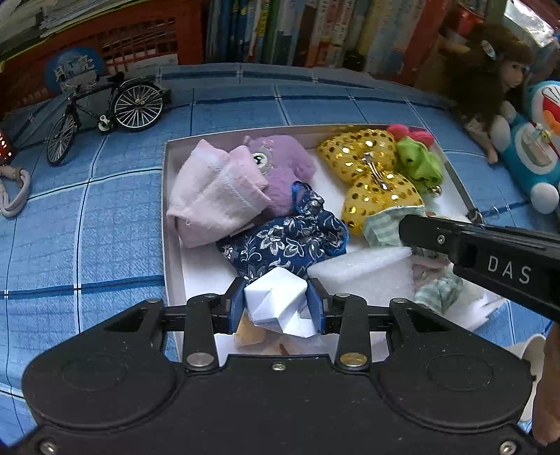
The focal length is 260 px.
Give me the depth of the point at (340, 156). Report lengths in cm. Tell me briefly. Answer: The depth of the point at (340, 156) is 24.1 cm.
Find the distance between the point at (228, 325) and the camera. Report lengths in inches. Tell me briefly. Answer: The point at (228, 325) lies at roughly 3.8 in from the camera.
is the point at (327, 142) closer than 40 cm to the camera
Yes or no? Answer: yes
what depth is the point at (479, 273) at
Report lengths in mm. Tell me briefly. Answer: The estimated depth of the point at (479, 273) from the camera is 79 mm.
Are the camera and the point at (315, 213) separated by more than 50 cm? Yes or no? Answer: no
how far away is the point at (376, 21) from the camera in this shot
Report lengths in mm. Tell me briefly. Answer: From the viewpoint of this photo, the point at (376, 21) is 316 mm away.
